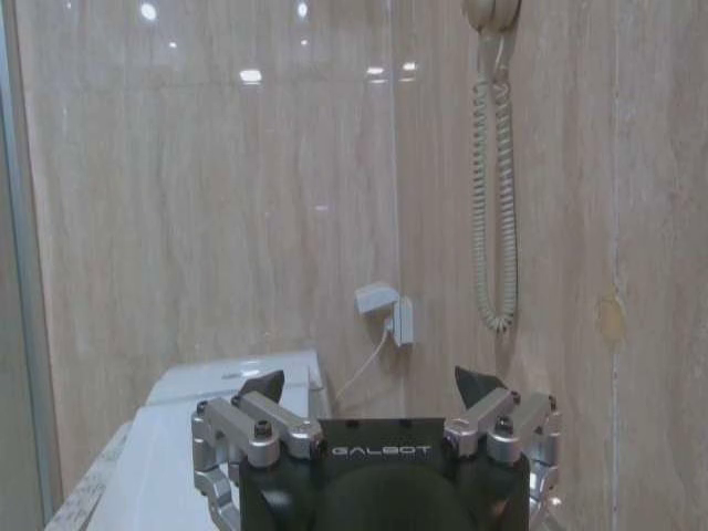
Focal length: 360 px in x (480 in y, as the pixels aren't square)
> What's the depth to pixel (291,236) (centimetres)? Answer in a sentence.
Pixel (291,236) appears at a camera distance of 108.6 centimetres.
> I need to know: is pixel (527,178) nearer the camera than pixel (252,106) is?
yes
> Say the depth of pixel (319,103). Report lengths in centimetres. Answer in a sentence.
The distance from the camera to pixel (319,103) is 107.5 centimetres.
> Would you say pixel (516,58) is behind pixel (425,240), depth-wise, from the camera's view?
no
